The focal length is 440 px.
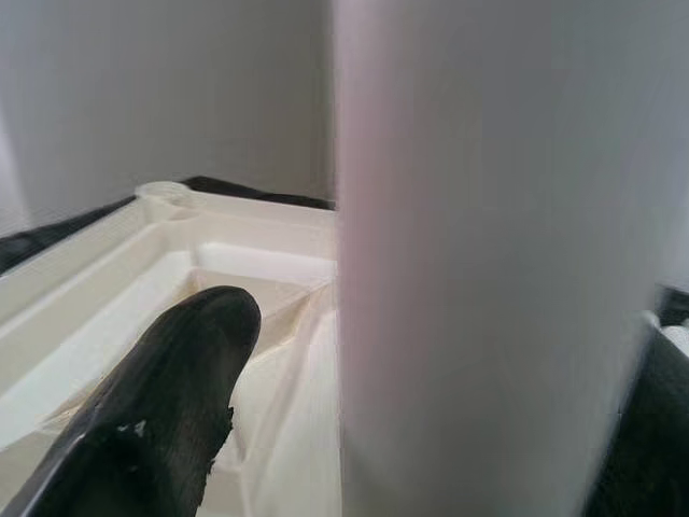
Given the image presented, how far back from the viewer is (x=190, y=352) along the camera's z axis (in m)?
0.070

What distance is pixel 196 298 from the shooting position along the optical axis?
8.6cm

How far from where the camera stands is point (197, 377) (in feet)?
0.230

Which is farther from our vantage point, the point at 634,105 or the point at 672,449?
the point at 672,449

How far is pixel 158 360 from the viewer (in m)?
0.066

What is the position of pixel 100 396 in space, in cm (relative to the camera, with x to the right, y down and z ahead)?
(-3.5, 2.0, 6.2)

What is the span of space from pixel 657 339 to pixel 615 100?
0.136ft

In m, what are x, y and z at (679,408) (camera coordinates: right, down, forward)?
(0.045, 0.021, 0.058)

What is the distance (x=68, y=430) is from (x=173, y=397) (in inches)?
0.55

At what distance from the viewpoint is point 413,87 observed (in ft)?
0.143

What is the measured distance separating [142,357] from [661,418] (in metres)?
0.075

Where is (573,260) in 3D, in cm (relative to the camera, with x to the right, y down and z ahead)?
(2.3, 0.1, 4.4)

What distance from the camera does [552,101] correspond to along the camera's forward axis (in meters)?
0.037

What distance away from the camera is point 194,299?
0.279 ft

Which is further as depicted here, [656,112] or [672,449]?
[672,449]

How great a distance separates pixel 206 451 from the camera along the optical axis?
7.3cm

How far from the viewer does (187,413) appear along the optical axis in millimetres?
67
